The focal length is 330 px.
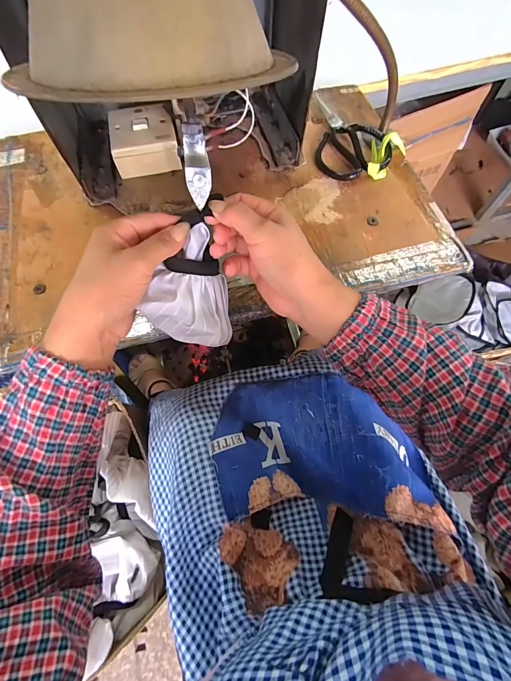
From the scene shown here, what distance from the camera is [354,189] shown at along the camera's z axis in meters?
0.46

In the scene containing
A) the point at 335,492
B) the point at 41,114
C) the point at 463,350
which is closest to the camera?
the point at 463,350

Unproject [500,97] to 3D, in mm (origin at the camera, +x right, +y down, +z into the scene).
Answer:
(1105, -1093, 1494)

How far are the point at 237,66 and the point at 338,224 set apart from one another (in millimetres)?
247

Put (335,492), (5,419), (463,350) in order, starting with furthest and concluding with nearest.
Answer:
(335,492) > (463,350) > (5,419)

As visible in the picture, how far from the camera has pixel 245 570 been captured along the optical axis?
390mm

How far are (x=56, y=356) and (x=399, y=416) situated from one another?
0.28 m

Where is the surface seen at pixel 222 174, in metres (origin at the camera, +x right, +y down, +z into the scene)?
(-0.048, -0.239, 0.476)

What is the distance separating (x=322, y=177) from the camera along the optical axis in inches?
18.60

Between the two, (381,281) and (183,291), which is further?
(381,281)

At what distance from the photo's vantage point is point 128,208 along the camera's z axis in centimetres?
44.6

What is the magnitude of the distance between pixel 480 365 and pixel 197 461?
32.6 centimetres

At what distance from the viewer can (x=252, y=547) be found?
0.41 metres

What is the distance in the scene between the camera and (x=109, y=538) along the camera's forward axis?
1.522ft

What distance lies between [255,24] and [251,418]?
40.6cm

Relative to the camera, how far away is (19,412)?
0.23 m

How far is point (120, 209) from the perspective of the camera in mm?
445

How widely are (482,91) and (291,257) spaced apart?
3.297 ft

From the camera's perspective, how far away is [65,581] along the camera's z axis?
26.6 centimetres

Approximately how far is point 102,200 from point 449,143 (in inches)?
41.17

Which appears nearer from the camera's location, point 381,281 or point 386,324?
point 386,324

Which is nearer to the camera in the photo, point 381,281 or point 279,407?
point 381,281

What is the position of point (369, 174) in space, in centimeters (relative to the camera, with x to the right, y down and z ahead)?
(15.9, -23.3, 46.4)
